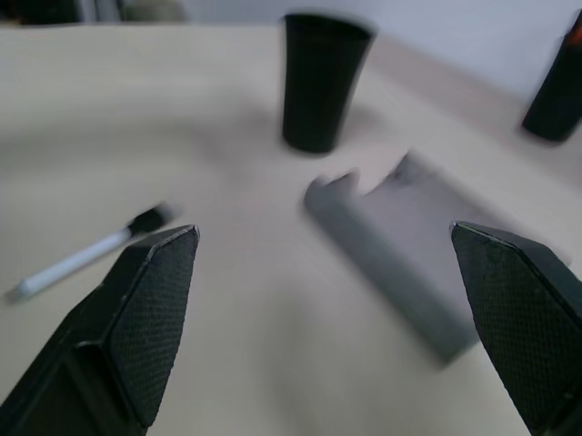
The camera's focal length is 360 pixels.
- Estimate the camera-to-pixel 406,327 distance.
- About 0.219 m.
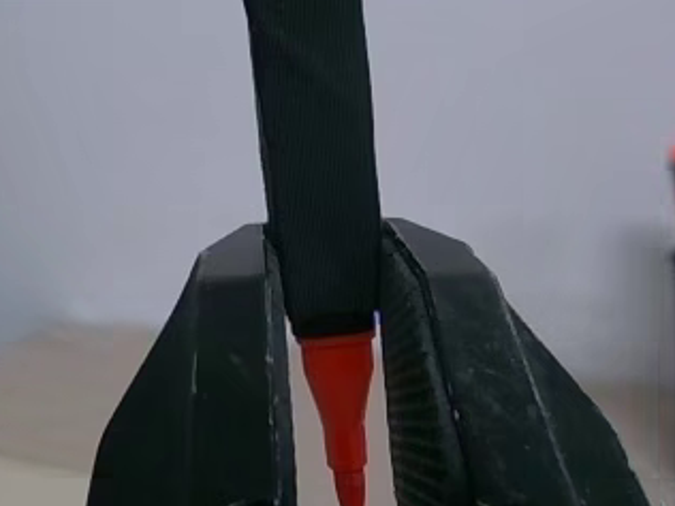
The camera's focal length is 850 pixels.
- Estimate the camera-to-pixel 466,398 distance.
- About 0.068 m.
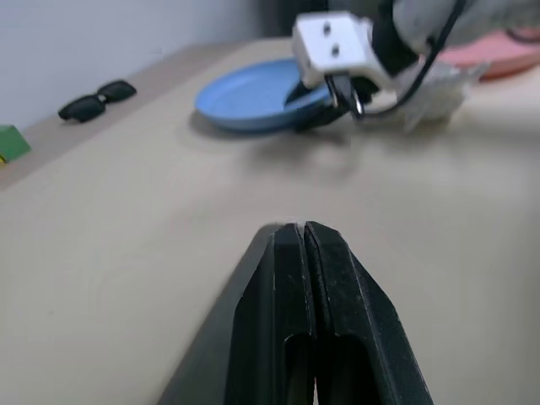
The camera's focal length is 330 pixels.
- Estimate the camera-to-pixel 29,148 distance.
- About 0.482 m.
